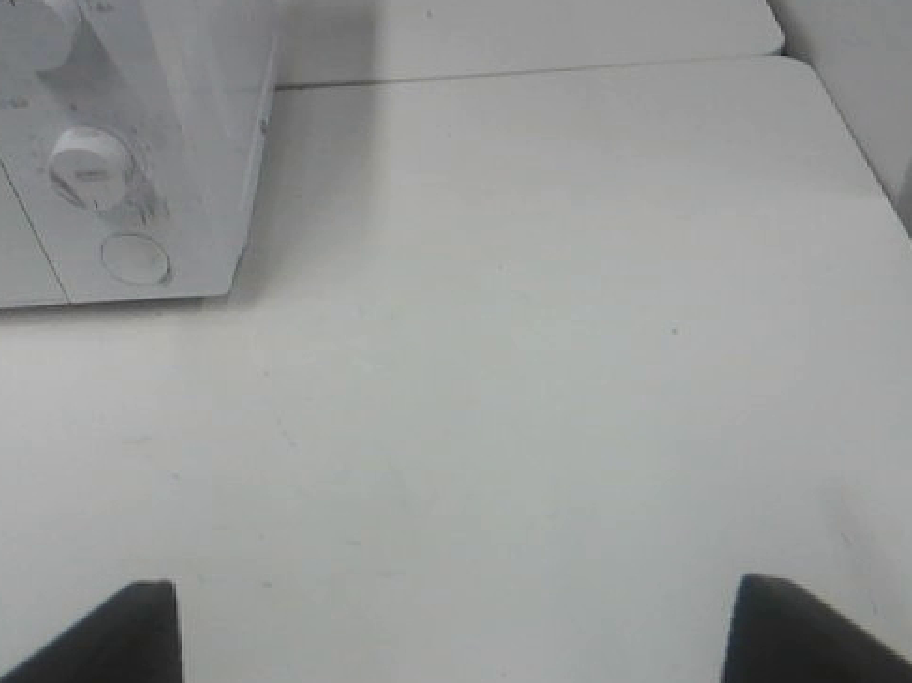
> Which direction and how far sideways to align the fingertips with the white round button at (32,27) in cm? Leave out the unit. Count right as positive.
-16.7
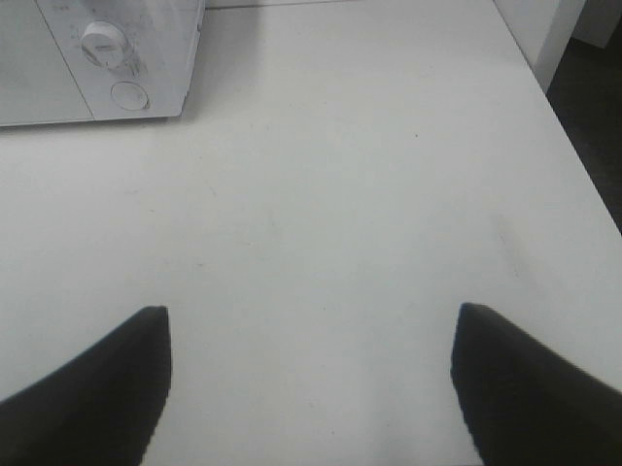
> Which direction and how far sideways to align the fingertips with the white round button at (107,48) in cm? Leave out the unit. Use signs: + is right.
-17.2
